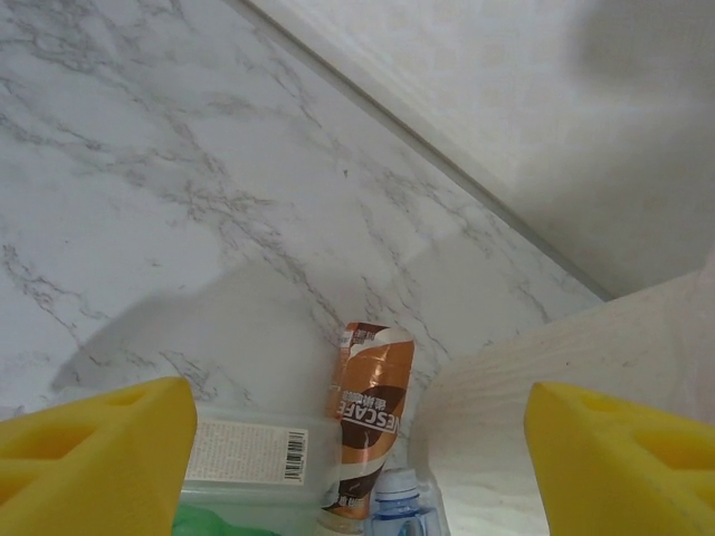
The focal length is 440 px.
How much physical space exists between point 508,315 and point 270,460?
325 mm

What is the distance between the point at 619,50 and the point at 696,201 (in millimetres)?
200

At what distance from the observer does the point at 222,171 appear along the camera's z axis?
381mm

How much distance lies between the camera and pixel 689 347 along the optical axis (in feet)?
0.639

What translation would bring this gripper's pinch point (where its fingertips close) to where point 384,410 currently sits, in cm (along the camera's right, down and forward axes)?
(2.0, 7.3, 21.7)

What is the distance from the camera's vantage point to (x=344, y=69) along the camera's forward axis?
497 mm

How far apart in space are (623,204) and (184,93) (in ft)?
1.602

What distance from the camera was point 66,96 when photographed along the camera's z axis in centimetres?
33.8

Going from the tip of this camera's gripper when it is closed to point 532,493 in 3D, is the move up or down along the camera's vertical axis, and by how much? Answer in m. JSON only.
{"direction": "down", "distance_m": 0.100}

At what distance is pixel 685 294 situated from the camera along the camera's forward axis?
0.719 feet

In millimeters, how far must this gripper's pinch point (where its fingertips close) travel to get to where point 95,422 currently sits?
50

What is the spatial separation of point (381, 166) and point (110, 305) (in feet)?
0.970

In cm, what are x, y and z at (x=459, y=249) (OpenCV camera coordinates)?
(11.6, -1.8, 48.9)

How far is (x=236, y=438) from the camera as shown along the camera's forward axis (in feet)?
0.852

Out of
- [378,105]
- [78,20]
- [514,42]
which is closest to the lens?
[78,20]

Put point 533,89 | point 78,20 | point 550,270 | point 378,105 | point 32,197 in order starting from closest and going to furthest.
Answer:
point 32,197 → point 78,20 → point 533,89 → point 378,105 → point 550,270

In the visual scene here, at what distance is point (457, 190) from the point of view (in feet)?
1.713

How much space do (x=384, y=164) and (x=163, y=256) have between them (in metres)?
0.253

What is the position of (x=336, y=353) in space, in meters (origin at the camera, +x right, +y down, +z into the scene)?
(-0.016, 0.075, 0.374)

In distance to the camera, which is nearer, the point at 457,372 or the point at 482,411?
the point at 482,411

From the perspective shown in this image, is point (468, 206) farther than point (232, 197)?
Yes

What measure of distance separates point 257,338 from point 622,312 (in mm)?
255

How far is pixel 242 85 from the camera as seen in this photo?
0.424m

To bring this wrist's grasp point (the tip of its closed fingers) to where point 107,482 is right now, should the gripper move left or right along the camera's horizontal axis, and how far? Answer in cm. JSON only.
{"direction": "left", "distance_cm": 3.9}

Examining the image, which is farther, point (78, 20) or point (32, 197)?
point (78, 20)

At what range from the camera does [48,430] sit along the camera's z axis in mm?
72

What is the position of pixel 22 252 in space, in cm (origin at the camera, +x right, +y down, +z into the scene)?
(-22.3, -0.9, 28.9)
